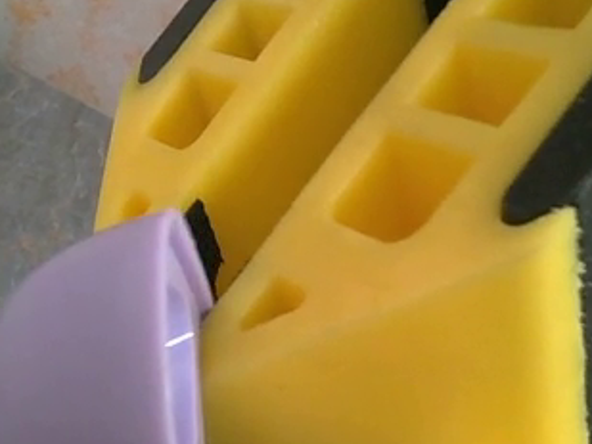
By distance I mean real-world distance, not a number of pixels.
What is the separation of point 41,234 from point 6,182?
0.063m

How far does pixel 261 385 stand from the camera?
0.205 ft

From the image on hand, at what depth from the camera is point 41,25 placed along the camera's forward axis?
77.6cm

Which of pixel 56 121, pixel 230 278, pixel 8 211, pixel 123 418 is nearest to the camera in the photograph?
pixel 123 418

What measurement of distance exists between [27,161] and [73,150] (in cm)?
4.7

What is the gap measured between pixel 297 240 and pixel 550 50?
27 millimetres

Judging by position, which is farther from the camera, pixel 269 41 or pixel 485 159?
pixel 269 41

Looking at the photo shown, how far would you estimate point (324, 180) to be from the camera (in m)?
0.070

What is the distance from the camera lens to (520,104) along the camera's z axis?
0.063m

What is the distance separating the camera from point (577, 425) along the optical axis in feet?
0.209

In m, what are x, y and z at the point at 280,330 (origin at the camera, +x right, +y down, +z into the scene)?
(-0.001, 0.009, 0.063)

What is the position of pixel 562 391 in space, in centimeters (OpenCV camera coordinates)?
(2.2, 1.4, 6.1)

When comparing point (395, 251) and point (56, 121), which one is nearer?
point (395, 251)

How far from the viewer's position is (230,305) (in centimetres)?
6.7

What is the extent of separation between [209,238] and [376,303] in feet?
0.086

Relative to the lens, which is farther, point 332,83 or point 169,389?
point 332,83

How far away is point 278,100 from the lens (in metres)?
0.085

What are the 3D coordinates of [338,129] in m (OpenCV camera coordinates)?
(0.005, -0.011, 0.091)

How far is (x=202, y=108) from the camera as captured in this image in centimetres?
9.4

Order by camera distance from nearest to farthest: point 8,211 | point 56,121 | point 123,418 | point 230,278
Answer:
point 123,418
point 230,278
point 8,211
point 56,121

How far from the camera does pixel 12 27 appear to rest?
2.584 ft

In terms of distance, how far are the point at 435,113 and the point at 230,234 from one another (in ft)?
0.092
